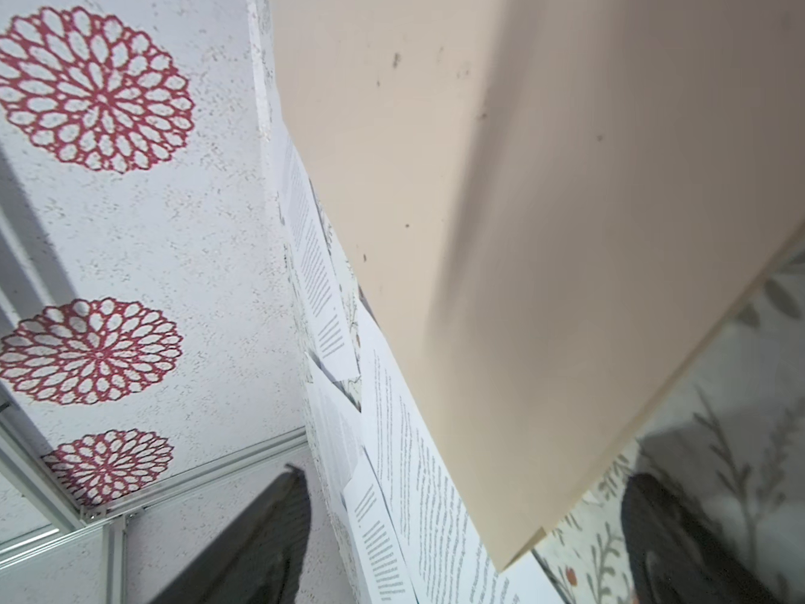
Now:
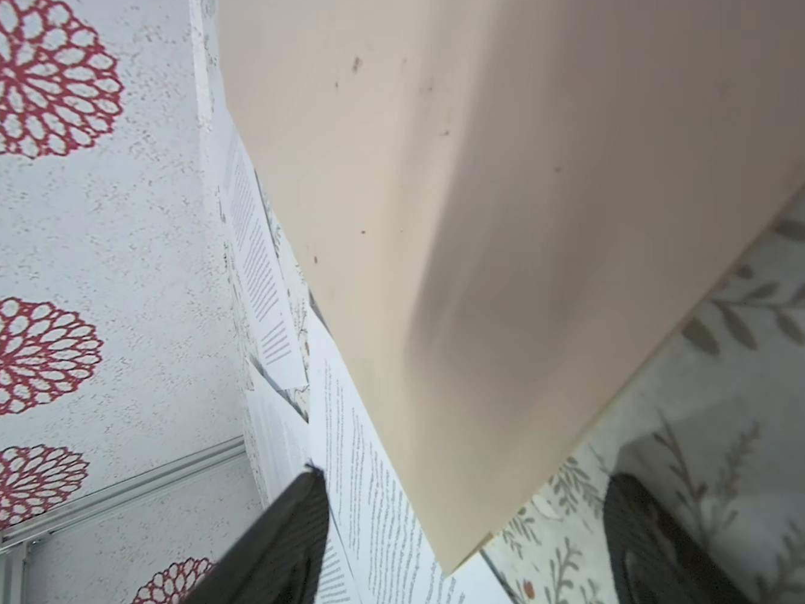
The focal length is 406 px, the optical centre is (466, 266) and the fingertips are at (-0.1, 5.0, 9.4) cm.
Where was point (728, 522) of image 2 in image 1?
[774, 507]
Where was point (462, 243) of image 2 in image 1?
[496, 226]
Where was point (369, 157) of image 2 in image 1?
[407, 149]
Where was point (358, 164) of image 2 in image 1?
[398, 157]
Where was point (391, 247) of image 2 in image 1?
[430, 236]
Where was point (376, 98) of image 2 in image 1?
[415, 90]
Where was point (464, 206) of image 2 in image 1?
[497, 189]
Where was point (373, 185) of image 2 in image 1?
[412, 176]
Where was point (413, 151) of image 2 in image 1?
[450, 137]
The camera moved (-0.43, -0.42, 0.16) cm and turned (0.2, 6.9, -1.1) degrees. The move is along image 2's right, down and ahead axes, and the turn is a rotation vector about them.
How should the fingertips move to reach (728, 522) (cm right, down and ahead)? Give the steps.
Match in image 1: (774, 507)
Lens distortion: small
Without the rotation = (774, 507) rotated by (-0.2, -6.9, 1.1) degrees = (699, 495)
Shift in x = 699 - 728 = -29 px
Pixels from centre = 699 - 466 = 233 px
Depth = (focal length * move right - pixels from centre * move ahead) / shift = (406 * (-0.43) - 233 * 0.16) / (-29) = (-174.58 - 37.28) / (-29) = -211.86 / (-29) = 7.3 cm
Right of the camera ≈ 4.7 cm
Down from the camera ≈ 4.3 cm
Offset = (right, down, depth) - fingertips = (4.7, 4.3, 7.3) - (-0.1, 5.0, 9.4) = (4.8, -0.7, -2.1) cm
Between the fingers? maybe
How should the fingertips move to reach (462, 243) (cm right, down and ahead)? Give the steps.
Match in image 1: (496, 226)
Lens distortion: small
Without the rotation = (496, 226) rotated by (-0.2, -6.9, 1.1) degrees = (448, 228)
Shift in y = 228 - 243 = -15 px
Pixels from centre = 228 - 266 = -38 px
Depth = (focal length * move down - pixels from centre * move ahead) / shift = (406 * (-0.42) - (-38) * 0.16) / (-15) = (-170.52 - (-6.08)) / (-15) = -164.44 / (-15) = 11.0 cm
Right of the camera = (x - centre x) * depth / focal length = (462 - 466) * 11.0 / 406 = -0.1 cm
Down from the camera = (y - centre y) * depth / focal length = (243 - 266) * 11.0 / 406 = -0.6 cm
Offset = (right, down, depth) - fingertips = (-0.1, -0.6, 11.0) - (-0.1, 5.0, 9.4) = (0.0, -5.6, 1.6) cm
Between the fingers? no
